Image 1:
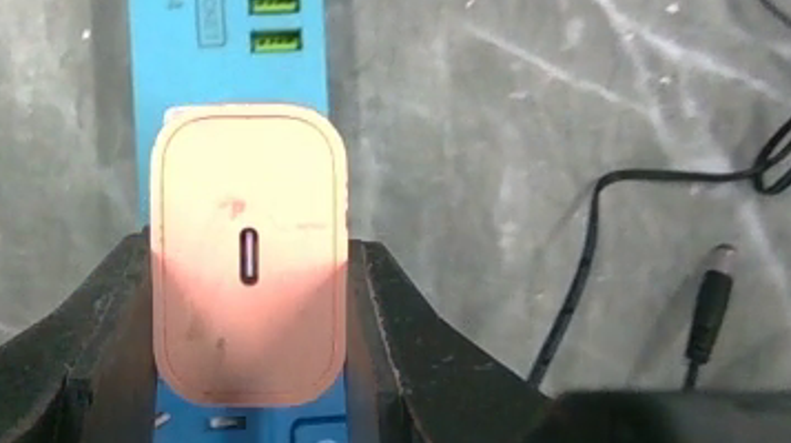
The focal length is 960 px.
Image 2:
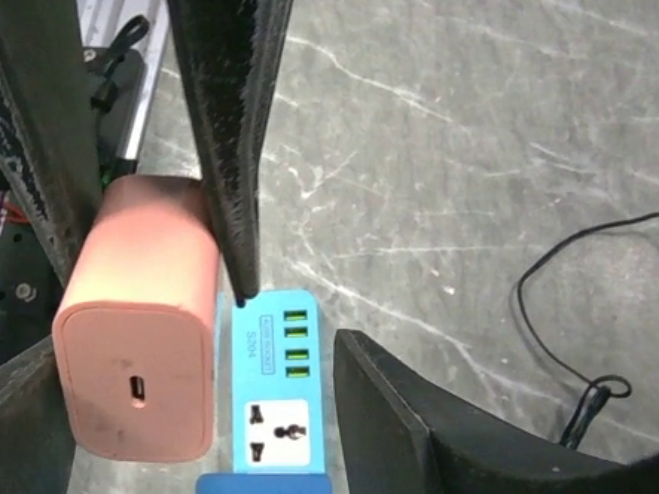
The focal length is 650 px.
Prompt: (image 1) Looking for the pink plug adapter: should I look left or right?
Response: Left

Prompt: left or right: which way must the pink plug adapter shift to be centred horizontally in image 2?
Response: Right

